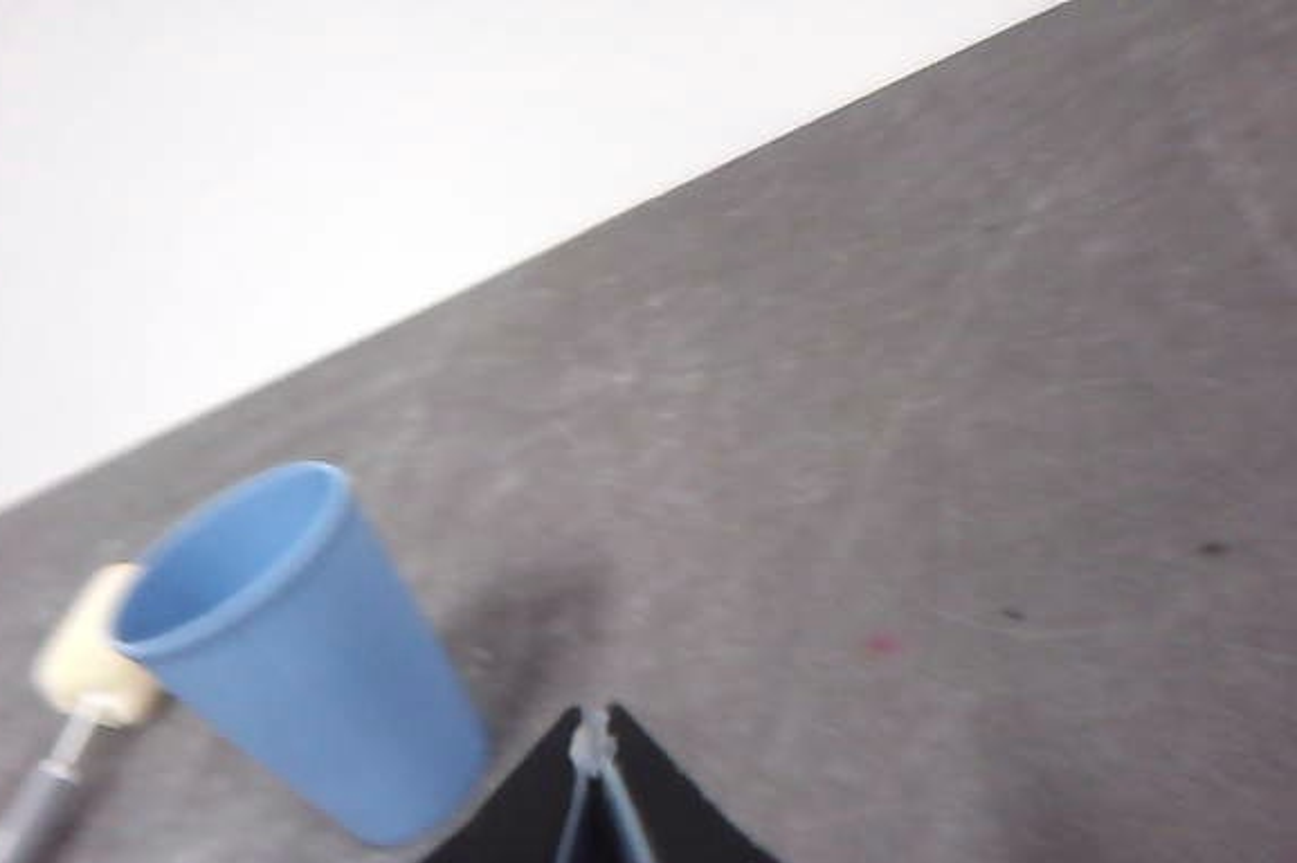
The cup located at column 270, row 612 length? In centimetres, please. Digits only. 12.4
width of the cup located at column 270, row 612? In centimetres, please. Digits only. 6.8
